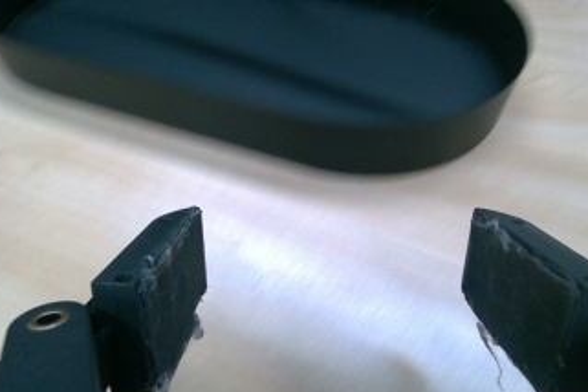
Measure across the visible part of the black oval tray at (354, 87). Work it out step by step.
Real size ≈ 23.3 cm
Opposite edges: (39, 86), (510, 86)
Size in pixels = 510 - 39 = 471 px
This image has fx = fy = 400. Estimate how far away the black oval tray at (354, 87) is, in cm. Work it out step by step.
Depth = focal length * real size / size in pixels = 400 * 23.3 / 471 = 19.8 cm
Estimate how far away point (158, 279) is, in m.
0.071
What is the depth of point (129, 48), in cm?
22.6
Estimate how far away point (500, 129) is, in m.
0.185
